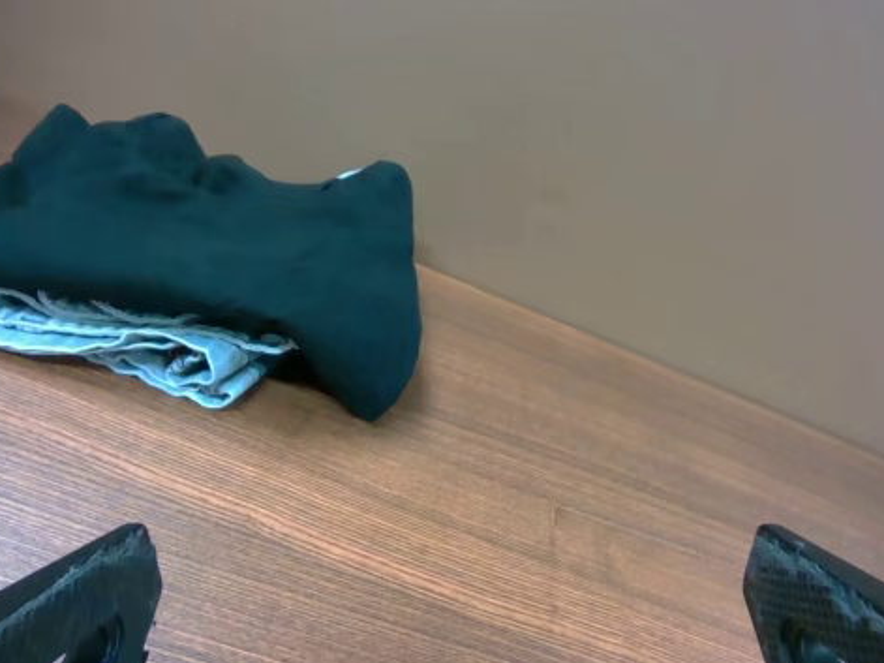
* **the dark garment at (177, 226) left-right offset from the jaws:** left 17.0 centimeters
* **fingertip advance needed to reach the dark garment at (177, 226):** 29.1 centimeters
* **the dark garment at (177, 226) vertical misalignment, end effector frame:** down 2.8 centimeters
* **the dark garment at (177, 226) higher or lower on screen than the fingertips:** higher
